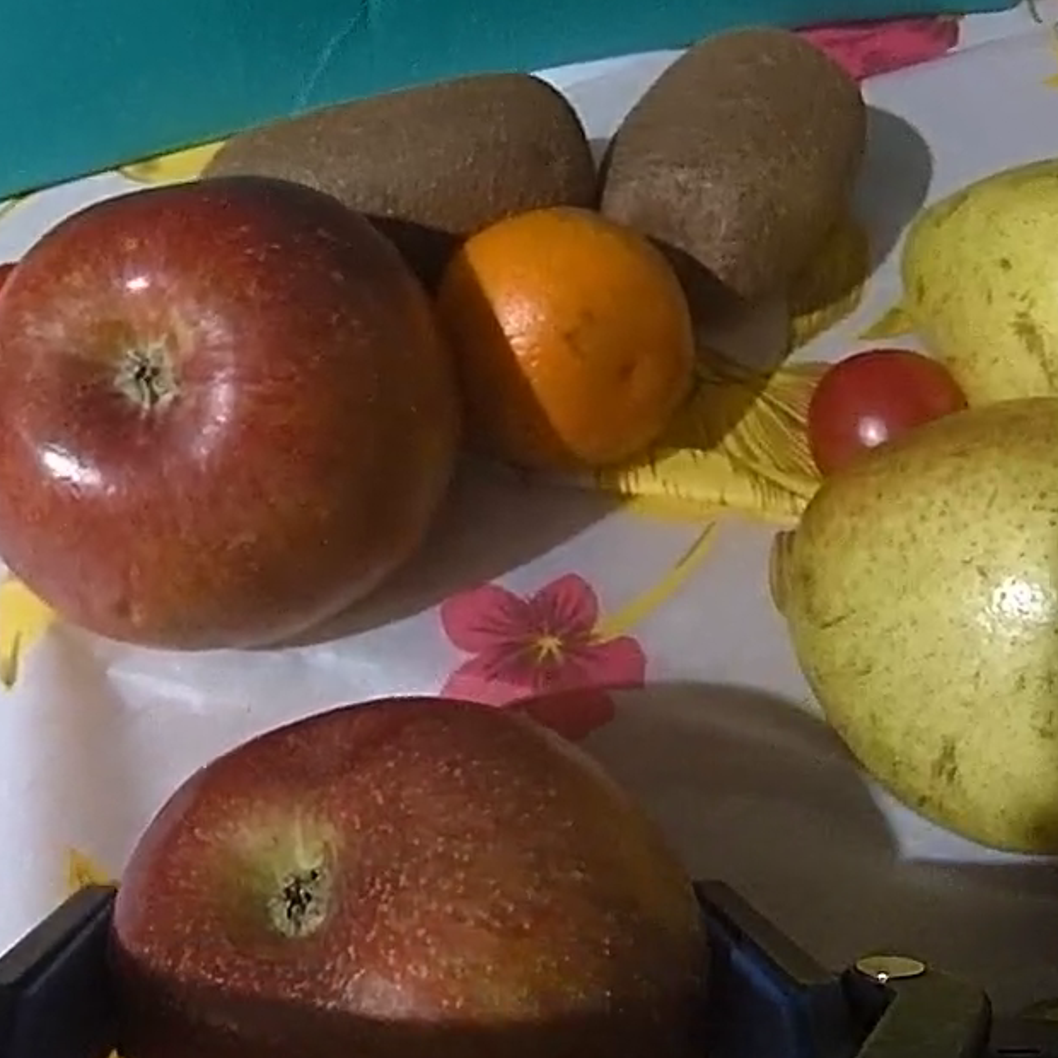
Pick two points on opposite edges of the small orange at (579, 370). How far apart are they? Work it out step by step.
Physical size ≈ 4.1 cm
Opposite edges: (535, 210), (606, 467)
Size in the image = √((606 - 535)² + (467 - 210)²) = 267 px
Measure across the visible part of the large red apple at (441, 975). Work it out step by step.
Physical size ≈ 5.7 cm
Opposite edges: (116, 975), (707, 975)
Size in the image = 707 - 116 = 591 px
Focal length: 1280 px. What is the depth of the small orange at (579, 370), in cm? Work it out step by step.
Distance from the camera = focal length × physical size / size in the image = 1280 × 4.1 / 267 = 19.7 cm
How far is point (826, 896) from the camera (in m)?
0.17
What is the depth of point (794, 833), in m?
0.17
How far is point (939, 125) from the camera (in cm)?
25.9
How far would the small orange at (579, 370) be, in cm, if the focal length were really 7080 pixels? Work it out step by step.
Distance from the camera = focal length × physical size / size in the image = 7080 × 4.1 / 267 = 108.7 cm
